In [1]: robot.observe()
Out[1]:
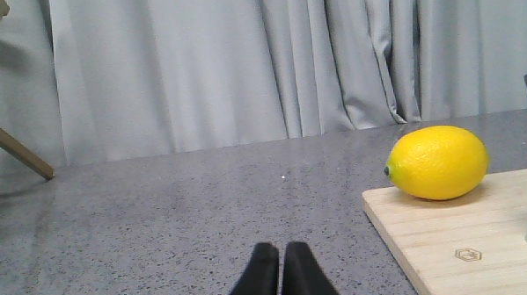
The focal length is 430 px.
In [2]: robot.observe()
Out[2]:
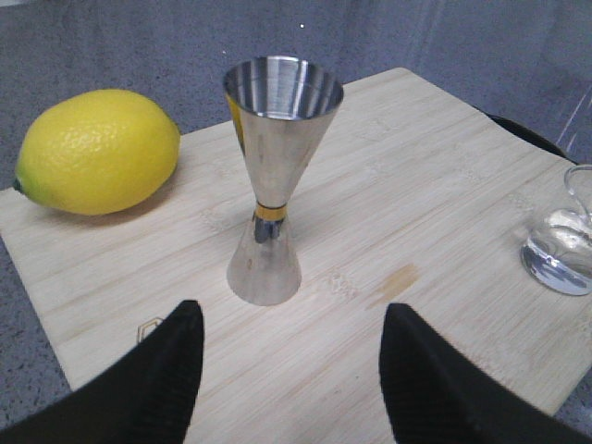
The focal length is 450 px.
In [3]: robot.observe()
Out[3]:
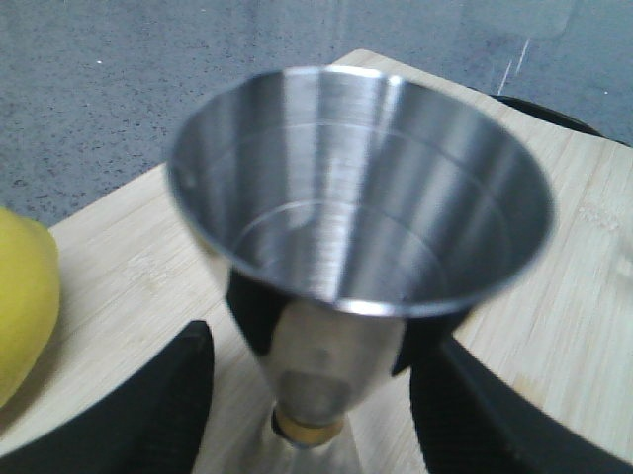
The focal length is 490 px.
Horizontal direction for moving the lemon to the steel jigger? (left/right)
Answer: right
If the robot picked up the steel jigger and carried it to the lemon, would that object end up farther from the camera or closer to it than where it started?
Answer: farther
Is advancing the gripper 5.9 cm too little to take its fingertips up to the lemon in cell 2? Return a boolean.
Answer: True
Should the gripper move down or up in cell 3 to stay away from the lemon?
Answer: down
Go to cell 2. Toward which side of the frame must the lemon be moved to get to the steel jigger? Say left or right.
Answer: right
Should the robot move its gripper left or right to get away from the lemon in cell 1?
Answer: left
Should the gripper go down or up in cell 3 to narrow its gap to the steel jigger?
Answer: up
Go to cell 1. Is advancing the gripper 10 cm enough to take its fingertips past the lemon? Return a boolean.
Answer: False
